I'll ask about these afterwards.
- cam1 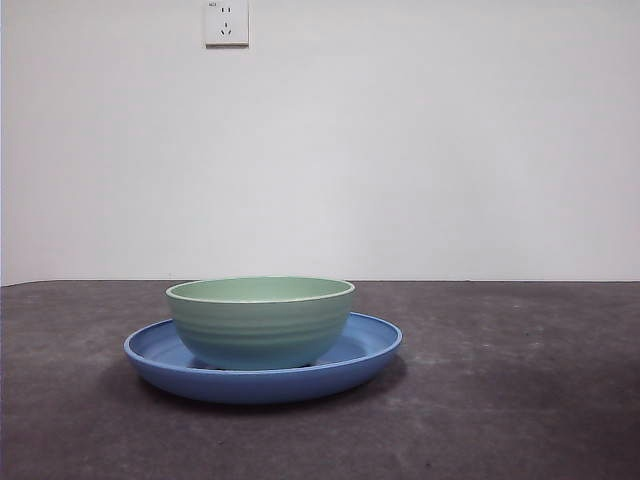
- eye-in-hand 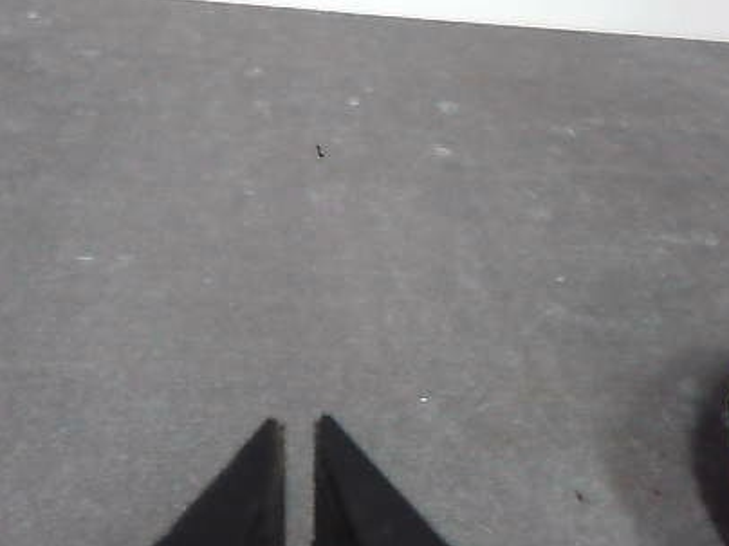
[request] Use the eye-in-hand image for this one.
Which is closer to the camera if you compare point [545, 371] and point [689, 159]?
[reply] Point [545, 371]
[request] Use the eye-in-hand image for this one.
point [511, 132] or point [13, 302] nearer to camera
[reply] Point [13, 302]
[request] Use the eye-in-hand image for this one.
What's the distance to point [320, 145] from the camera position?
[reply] 48.9cm
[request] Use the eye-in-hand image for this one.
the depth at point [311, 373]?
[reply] 31.7cm
